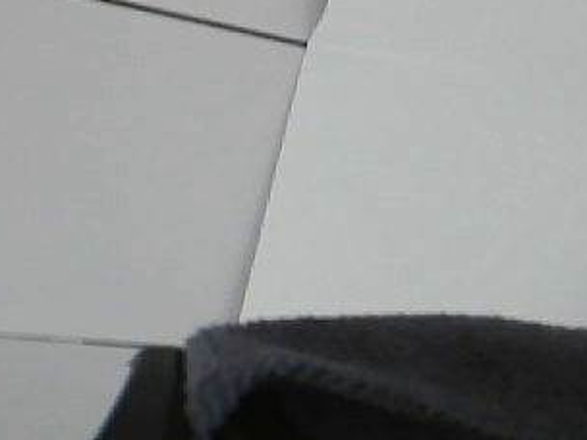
From the viewpoint of this photo, the spot at pixel x=4, y=323 is 109.2 cm away.
As the crow flies, the spot at pixel x=39, y=178 to the spot at pixel x=4, y=323 is 17.7 cm.
By my estimate, the spot at pixel x=118, y=122 is 108.9 cm from the camera.
The spot at pixel x=197, y=172 lies at roughly 115.2 cm from the camera.
The straight-line distance between the spot at pixel x=528, y=2 and the spot at pixel x=118, y=122 is 48.2 cm.
The z-distance from the camera to the spot at pixel x=528, y=2 is 83.0 cm.
Straight-line distance, the spot at pixel x=197, y=172 to the spot at pixel x=130, y=22: 20.2 cm.
